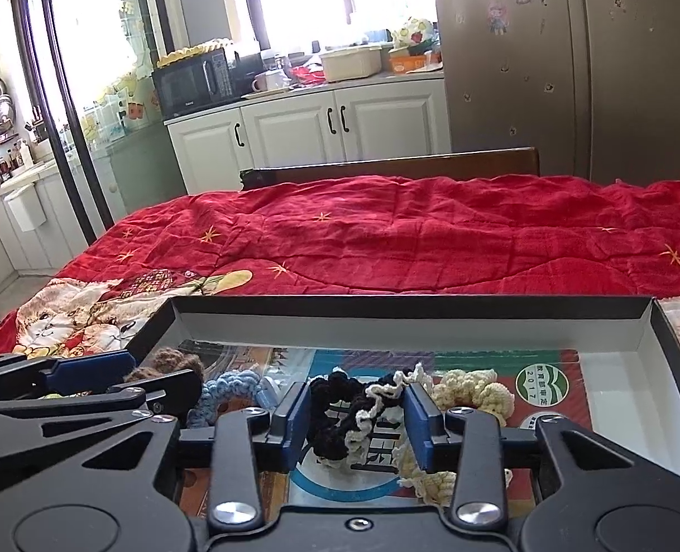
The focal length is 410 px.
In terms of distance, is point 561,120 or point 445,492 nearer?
point 445,492

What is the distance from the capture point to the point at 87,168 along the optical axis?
156.6 centimetres

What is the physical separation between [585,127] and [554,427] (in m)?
1.28

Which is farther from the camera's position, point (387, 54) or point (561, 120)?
point (387, 54)

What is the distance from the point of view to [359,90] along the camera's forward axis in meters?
1.56

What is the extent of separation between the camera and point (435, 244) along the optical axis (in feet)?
1.15

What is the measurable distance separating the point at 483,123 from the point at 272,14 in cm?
142.7

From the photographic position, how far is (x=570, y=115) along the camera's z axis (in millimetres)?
1040

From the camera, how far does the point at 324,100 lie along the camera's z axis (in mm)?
1615

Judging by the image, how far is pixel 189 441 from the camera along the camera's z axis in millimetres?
83

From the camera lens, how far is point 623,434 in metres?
0.16

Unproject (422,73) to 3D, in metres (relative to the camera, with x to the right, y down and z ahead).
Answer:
(0.310, -0.782, 1.445)

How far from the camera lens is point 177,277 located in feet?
1.30

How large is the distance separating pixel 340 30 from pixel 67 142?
1.38 meters

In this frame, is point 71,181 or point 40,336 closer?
point 40,336

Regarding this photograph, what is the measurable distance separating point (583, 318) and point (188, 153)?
6.776ft

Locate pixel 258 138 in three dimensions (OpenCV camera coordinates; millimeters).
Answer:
(-370, -621, 1791)

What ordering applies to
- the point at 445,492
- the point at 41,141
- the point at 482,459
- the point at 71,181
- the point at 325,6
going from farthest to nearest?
the point at 41,141 → the point at 325,6 → the point at 71,181 → the point at 445,492 → the point at 482,459

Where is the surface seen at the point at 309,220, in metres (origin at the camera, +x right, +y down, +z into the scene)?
(-0.032, -0.058, 0.430)

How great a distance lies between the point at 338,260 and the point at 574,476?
31.7 centimetres

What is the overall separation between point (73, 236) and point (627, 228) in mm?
2774

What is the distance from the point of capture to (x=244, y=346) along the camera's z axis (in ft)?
0.89

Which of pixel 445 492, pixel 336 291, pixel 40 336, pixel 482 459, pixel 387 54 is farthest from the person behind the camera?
pixel 387 54
